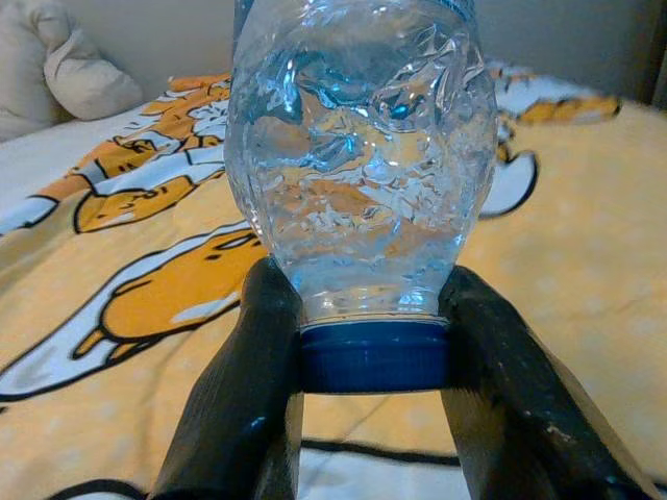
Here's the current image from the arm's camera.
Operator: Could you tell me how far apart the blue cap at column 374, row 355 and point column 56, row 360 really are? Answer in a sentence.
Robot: Point column 56, row 360 lies at a distance from the blue cap at column 374, row 355 of about 29 centimeters.
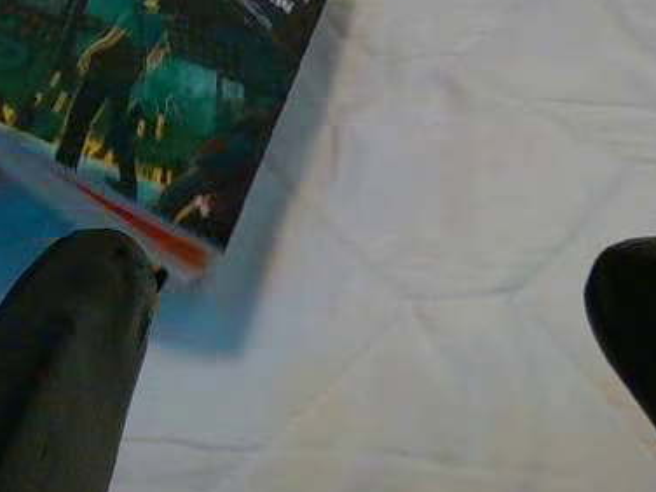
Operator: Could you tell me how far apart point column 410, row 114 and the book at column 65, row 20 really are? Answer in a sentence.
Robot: The book at column 65, row 20 lies at a distance from point column 410, row 114 of about 15 centimeters.
